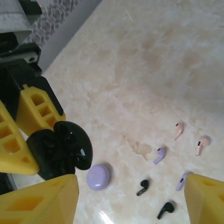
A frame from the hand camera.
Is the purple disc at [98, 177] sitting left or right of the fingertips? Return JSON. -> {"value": "left"}
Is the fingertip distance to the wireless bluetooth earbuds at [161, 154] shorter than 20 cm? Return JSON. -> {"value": false}
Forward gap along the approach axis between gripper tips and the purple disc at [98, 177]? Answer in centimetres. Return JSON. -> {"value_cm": 19.3}
